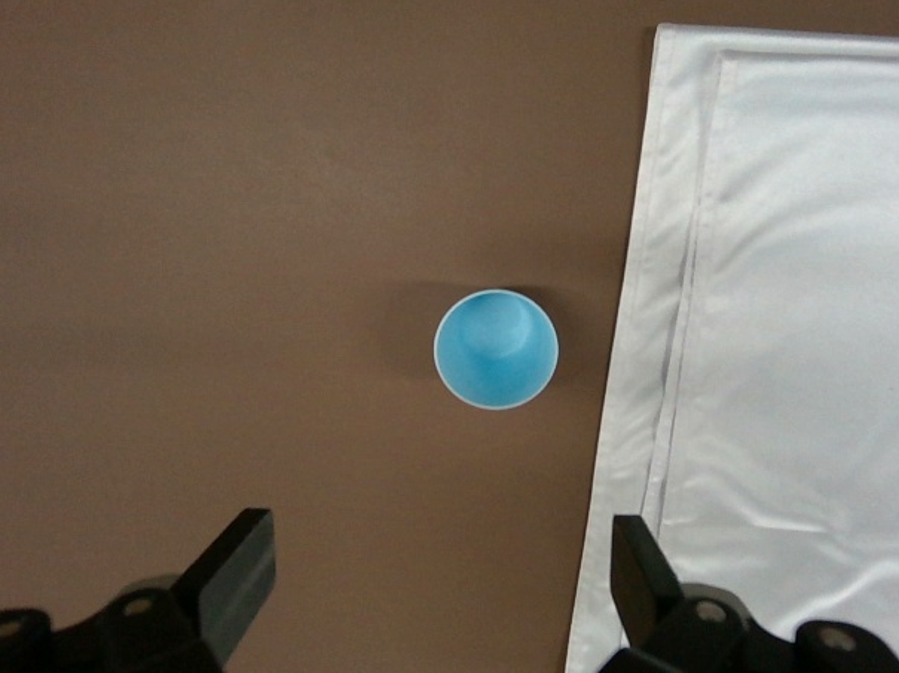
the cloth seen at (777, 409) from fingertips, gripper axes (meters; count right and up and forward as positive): (+0.239, -0.028, +0.275)
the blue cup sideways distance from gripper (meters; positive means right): +0.023
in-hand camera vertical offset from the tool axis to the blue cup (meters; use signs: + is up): +0.026
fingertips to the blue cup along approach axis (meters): 0.276
